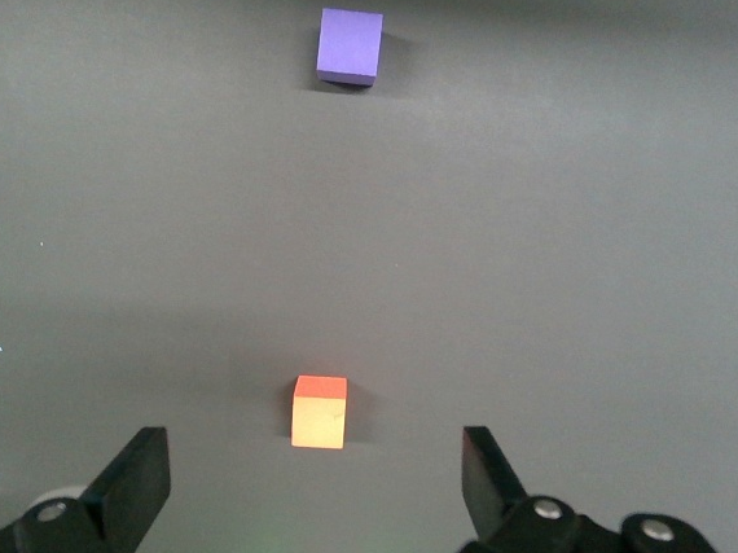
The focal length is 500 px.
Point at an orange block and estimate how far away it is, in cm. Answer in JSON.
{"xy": [319, 402], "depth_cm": 57.4}
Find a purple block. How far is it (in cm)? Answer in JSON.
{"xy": [351, 33], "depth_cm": 50.5}
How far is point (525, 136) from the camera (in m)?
0.572
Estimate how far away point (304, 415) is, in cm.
57.6
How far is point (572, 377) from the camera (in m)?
0.624
